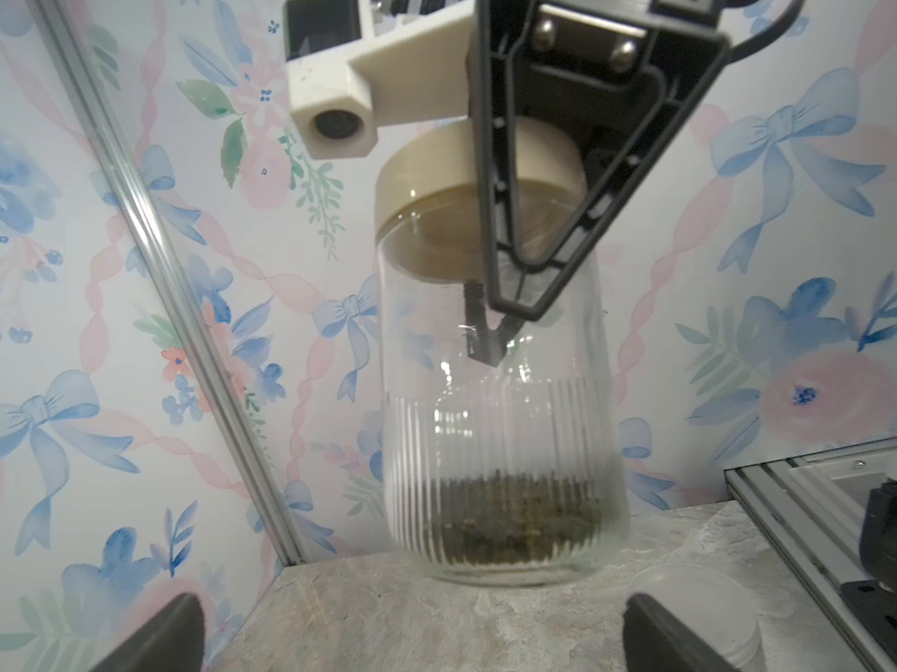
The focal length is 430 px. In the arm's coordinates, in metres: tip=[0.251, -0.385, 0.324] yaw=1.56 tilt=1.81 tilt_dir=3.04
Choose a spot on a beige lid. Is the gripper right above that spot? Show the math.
Beige lid: at (427, 171)
Where the gripper would land: below the image
Gap right in the image ≈ 0.037 m
Gap up in the image ≈ 0.066 m
Image right, in the arm's axes = (cos(yaw), sin(yaw)) = (cos(1.56), sin(1.56)) = (0.011, 1.000)
Image up, in the arm's axes = (-sin(yaw), cos(yaw)) = (-1.000, 0.011)
Move = gap right × image right + gap up × image up = 0.037 × (0.011, 1.000) + 0.066 × (-1.000, 0.011) = (-0.066, 0.038) m
Target = tip + move = (0.251, -0.385) + (-0.066, 0.038) = (0.185, -0.347) m
Distance to move = √((-0.066)² + 0.038²) = 0.076 m
Lined up (within 0.02 m)? 0.076 ≥ 0.02, so no
